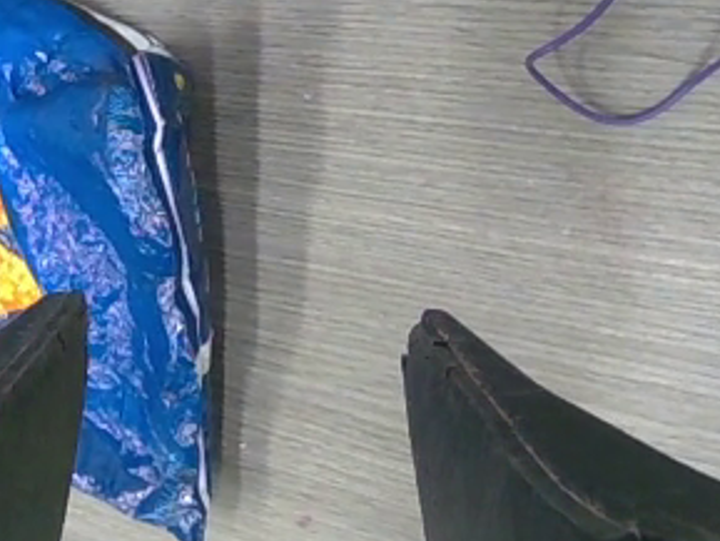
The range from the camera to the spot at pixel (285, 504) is 13.5 in.
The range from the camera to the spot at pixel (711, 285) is 10.4 in.
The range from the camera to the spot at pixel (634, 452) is 3.7 in.
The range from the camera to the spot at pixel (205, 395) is 12.2 in.
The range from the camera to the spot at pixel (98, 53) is 11.5 in.
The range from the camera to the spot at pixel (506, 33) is 10.3 in.
